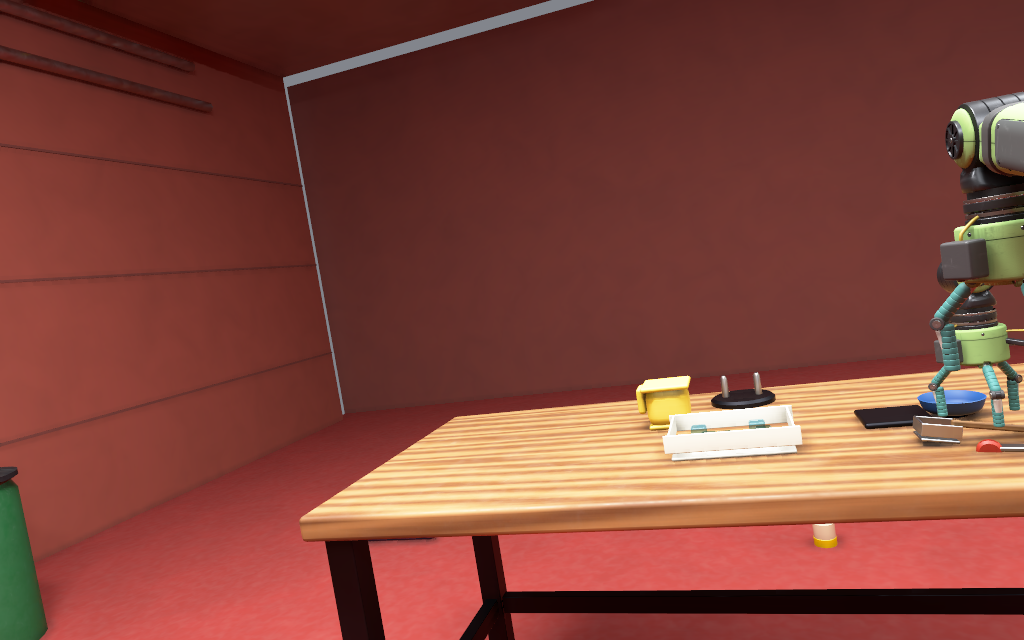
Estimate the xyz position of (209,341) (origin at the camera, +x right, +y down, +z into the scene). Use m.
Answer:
(-2.379, 0.169, 5.313)

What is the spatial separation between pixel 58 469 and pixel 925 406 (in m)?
4.50

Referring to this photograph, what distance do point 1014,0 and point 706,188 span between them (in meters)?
2.60

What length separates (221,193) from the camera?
5.66m

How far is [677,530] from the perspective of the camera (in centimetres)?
286.2

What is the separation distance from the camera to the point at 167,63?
5.22 metres

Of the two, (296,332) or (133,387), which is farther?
(296,332)

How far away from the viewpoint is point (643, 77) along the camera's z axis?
6.01 metres

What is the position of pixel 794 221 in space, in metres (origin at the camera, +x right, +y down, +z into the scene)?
(2.412, -0.841, 5.768)

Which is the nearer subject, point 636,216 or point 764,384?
point 764,384

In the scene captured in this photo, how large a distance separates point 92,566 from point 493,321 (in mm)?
3917

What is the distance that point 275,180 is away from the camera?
6.38 meters

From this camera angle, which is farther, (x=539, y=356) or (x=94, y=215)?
(x=539, y=356)

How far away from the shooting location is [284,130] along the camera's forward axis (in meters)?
6.62

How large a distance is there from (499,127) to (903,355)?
4080 millimetres

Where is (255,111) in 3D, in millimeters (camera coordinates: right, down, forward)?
(-2368, -1925, 6236)

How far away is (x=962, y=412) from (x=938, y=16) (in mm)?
5430

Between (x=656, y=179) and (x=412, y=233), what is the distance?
8.061 ft

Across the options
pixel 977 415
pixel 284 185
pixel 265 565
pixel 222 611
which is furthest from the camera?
pixel 284 185

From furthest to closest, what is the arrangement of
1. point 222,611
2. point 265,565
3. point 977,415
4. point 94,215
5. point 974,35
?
point 974,35 > point 94,215 > point 265,565 > point 222,611 > point 977,415

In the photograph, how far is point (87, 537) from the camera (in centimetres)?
414.0

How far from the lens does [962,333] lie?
103.1cm

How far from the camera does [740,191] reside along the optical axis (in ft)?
19.26
